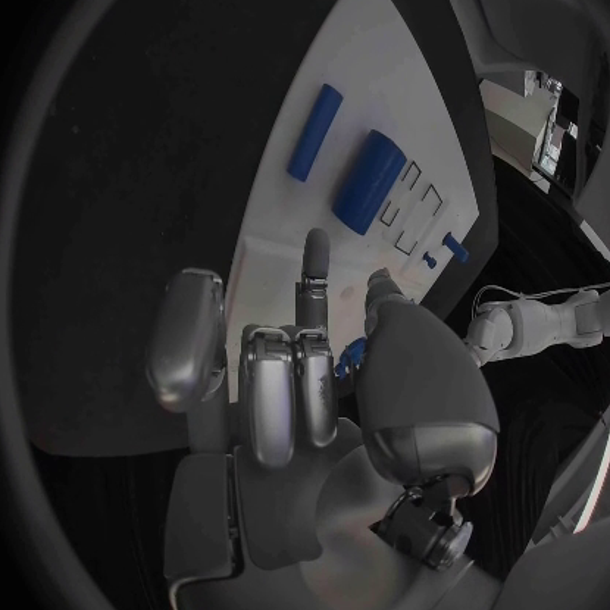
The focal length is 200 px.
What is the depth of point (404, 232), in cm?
19.7
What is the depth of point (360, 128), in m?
0.124
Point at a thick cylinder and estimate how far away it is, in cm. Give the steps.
Location: (374, 178)
Edges: (344, 224), (392, 139)
Size in the image = √((392 − 344)² + (224 − 139)²) = 98 px
Actual size ≈ 6.0 cm
Depth = focal length × actual size ÷ size in the image = 200 × 6.0 ÷ 98 = 12.2 cm
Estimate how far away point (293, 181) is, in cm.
12.6
